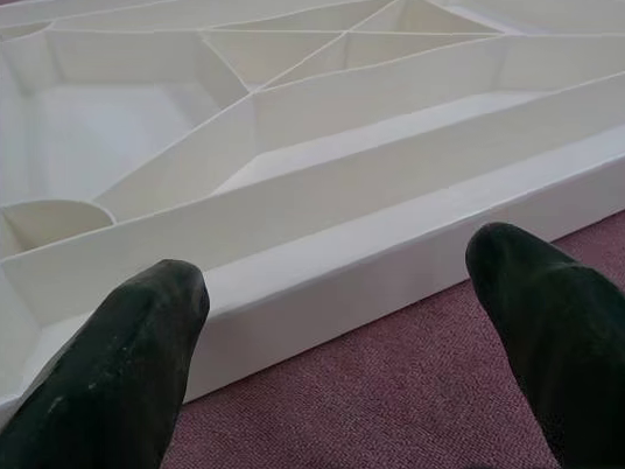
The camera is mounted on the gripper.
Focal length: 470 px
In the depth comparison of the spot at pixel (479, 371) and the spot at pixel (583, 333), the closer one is the spot at pixel (583, 333).
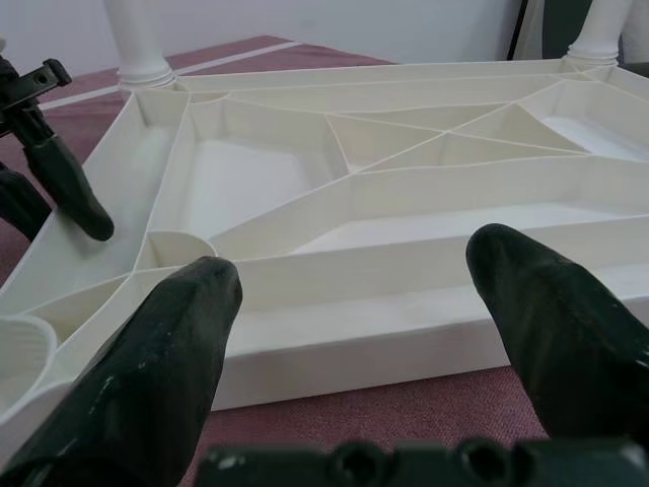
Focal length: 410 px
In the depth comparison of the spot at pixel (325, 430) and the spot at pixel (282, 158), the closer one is the spot at pixel (325, 430).
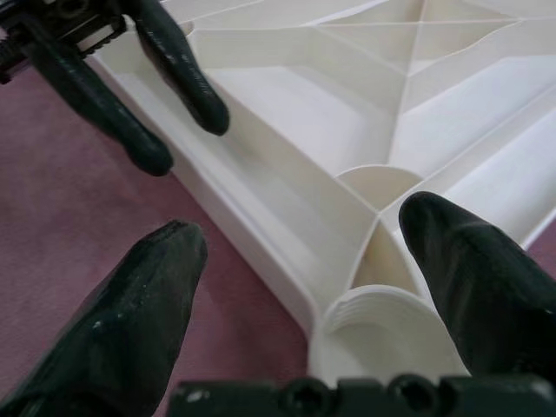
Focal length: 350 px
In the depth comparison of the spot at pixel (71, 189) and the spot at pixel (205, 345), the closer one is the spot at pixel (205, 345).
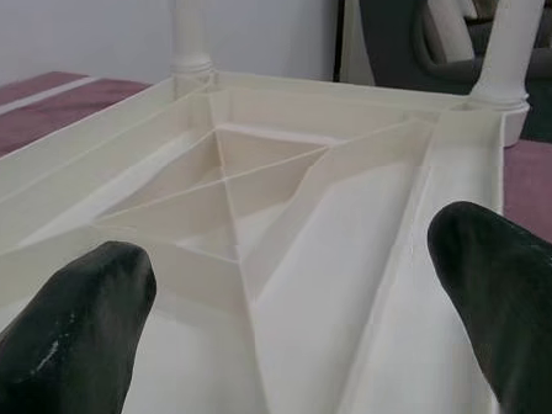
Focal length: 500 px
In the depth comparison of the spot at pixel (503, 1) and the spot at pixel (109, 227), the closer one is the spot at pixel (109, 227).
